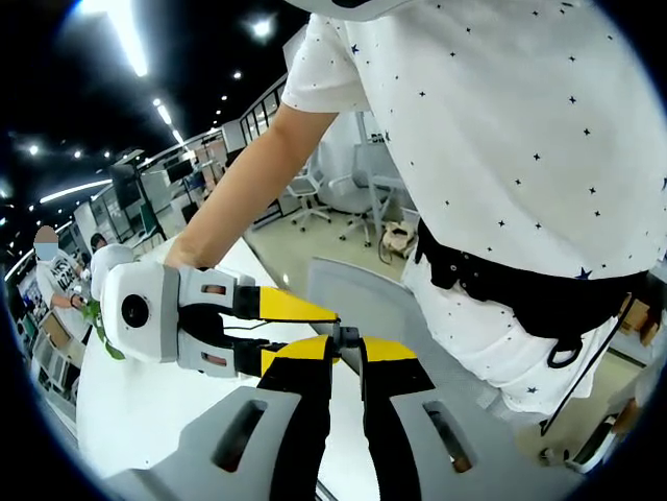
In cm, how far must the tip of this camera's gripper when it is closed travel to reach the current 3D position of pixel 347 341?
0.3

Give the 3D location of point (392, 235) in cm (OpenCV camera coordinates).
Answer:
(44.9, -6.3, 191.5)

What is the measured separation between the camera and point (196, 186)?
4184 mm

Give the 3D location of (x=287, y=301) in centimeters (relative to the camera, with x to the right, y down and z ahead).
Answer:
(-3.3, 3.6, 12.9)

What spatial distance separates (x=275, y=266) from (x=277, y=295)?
6.802 ft

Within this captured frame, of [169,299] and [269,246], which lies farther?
[269,246]

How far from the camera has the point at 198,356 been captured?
12.2 centimetres

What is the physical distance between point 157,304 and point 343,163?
7.922 feet

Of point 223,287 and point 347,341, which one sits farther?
point 223,287

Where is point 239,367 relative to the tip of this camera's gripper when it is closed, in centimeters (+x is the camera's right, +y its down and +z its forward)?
(-7.3, 2.7, 0.6)

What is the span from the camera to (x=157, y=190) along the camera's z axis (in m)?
3.974

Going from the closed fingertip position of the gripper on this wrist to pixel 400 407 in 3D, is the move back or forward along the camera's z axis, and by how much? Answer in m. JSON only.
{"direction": "back", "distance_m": 0.067}

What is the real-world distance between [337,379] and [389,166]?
5.676 feet

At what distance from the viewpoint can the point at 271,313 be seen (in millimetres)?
128

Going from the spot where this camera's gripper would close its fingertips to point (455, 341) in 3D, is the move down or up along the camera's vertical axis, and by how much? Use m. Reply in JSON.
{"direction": "down", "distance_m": 0.037}

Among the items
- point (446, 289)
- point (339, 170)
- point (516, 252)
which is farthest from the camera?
point (339, 170)

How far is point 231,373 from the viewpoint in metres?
0.119

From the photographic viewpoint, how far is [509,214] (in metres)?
0.098

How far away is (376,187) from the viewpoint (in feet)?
6.480

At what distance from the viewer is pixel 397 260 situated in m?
1.816

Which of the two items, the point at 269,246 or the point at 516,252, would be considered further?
the point at 269,246

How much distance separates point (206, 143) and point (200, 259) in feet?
21.619

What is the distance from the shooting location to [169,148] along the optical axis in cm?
425.4

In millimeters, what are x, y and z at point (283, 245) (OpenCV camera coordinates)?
(-646, 37, 2434)

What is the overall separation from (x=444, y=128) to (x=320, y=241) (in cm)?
224.8

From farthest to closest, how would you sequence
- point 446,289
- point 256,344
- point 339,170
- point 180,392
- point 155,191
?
point 155,191 → point 339,170 → point 180,392 → point 446,289 → point 256,344

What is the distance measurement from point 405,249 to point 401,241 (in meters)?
0.094
